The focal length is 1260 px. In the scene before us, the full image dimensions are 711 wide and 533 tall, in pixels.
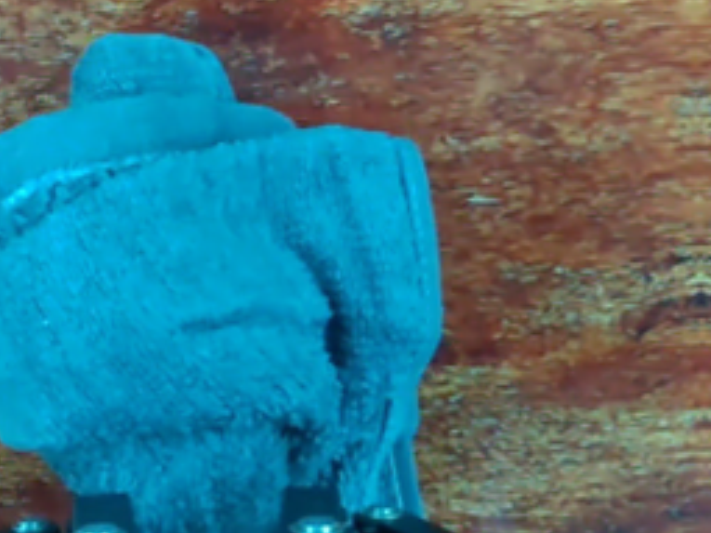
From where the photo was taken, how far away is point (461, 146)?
1.095ft

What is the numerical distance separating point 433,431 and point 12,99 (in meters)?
0.141

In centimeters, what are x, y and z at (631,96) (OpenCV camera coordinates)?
(7.2, -4.5, 33.7)

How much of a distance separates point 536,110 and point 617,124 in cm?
2.1

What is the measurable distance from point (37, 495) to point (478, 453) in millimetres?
117

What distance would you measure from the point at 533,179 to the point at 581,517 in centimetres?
8.9

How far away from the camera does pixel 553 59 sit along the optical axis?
0.334m

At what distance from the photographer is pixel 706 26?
1.105ft

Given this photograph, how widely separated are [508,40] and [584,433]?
10.5cm

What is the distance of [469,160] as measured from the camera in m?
0.334

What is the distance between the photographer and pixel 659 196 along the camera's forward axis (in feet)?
1.114

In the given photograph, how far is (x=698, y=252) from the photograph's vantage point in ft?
1.121

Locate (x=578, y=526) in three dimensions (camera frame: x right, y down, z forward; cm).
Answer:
(5.8, 6.8, 34.5)

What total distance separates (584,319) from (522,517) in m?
0.054

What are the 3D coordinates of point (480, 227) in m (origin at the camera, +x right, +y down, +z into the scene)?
(0.033, -0.010, 0.336)

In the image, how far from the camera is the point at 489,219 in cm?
33.6

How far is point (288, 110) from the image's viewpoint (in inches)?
12.96

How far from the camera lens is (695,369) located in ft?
1.129
